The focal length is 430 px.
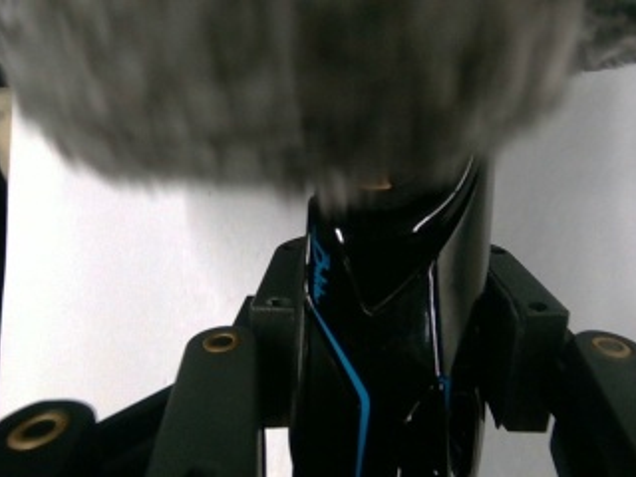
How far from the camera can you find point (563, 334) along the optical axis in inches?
2.64

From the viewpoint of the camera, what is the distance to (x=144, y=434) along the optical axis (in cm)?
6.5

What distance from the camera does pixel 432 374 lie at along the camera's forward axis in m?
0.069

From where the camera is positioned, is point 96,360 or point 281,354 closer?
point 281,354

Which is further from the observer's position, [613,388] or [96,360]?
[96,360]

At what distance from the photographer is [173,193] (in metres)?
0.138

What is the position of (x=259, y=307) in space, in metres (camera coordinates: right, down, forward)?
(-0.010, 0.012, 0.074)

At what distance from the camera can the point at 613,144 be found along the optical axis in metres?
0.121

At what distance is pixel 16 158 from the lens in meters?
0.147

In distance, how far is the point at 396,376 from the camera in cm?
7.0

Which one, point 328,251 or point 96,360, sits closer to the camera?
point 328,251

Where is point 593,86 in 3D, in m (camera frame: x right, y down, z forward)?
(0.083, -0.046, 0.124)

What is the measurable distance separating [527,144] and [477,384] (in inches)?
3.14

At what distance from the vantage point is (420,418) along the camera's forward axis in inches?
2.75

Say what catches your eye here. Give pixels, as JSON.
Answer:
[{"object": "blurred grey sock", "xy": [283, 80]}]

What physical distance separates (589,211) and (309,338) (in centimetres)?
9.6

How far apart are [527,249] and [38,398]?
152 millimetres

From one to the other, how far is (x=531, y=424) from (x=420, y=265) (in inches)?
1.34
